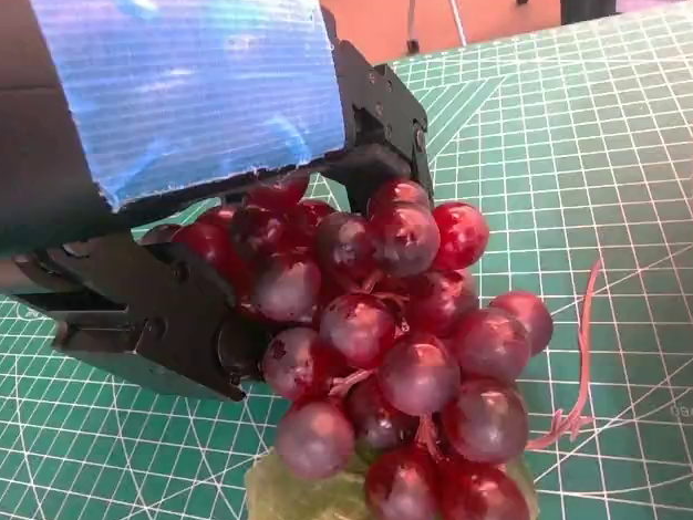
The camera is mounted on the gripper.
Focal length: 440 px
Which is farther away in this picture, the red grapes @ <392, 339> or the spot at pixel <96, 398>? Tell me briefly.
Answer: Looks like the spot at pixel <96, 398>.
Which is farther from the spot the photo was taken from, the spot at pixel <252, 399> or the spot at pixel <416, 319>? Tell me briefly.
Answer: The spot at pixel <252, 399> is the farther one.
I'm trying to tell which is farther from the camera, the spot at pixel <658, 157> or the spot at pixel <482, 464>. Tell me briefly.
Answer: The spot at pixel <658, 157> is farther.
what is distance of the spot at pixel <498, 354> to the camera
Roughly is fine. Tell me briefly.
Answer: Roughly 97 millimetres.
